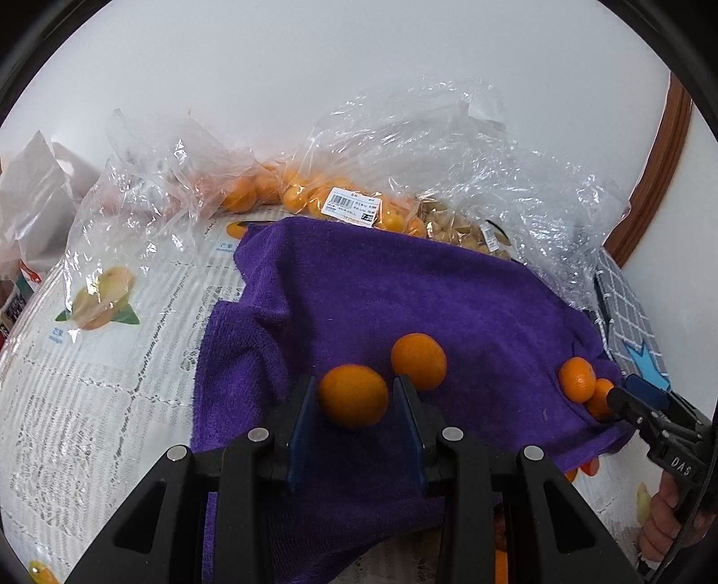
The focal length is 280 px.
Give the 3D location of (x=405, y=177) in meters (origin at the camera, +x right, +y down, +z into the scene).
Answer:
(0.063, -0.166, 0.312)

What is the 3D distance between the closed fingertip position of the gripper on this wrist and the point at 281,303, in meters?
0.06

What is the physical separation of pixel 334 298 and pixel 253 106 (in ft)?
0.94

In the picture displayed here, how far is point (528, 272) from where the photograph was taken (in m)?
0.26

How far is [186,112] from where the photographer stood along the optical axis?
251mm

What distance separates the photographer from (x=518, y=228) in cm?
28.2

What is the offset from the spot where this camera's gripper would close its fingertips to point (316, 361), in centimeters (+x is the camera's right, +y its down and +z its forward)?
(-2.3, -0.5, 3.1)

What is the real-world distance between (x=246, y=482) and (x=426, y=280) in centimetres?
22.7

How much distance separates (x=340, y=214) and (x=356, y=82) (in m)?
0.19

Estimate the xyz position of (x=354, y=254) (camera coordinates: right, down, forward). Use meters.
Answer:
(0.000, -0.047, 0.226)

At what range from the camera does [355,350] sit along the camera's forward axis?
175 mm

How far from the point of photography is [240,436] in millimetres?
73

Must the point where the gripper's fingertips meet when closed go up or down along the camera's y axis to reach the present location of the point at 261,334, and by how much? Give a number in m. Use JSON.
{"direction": "up", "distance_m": 0.024}

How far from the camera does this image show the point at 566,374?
180 millimetres

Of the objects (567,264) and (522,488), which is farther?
(567,264)

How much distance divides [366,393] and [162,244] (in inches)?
7.81

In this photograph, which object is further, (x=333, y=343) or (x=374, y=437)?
(x=333, y=343)

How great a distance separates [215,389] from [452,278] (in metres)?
0.23

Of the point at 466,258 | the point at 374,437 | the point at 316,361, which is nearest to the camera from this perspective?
the point at 374,437

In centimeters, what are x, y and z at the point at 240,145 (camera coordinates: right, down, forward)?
(-15.5, -22.4, 30.5)

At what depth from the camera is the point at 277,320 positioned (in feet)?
0.43

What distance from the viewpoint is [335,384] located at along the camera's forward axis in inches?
4.76

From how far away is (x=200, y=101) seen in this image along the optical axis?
0.24m

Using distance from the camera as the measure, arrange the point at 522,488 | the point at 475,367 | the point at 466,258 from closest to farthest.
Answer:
1. the point at 522,488
2. the point at 475,367
3. the point at 466,258

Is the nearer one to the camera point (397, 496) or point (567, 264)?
point (397, 496)

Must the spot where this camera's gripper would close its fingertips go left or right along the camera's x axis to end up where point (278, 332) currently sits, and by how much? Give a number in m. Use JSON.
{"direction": "left", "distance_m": 0.037}

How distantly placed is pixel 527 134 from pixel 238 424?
49.6 centimetres
